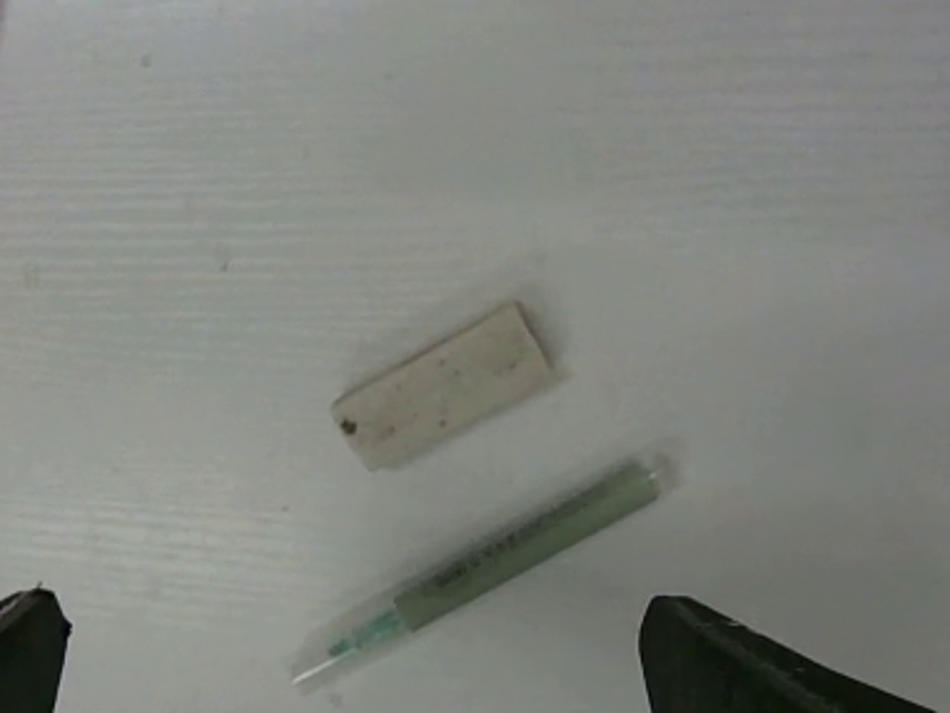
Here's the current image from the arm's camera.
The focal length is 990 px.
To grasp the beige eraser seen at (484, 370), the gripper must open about 2.2 cm.
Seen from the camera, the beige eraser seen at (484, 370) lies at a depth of 24.3 cm.
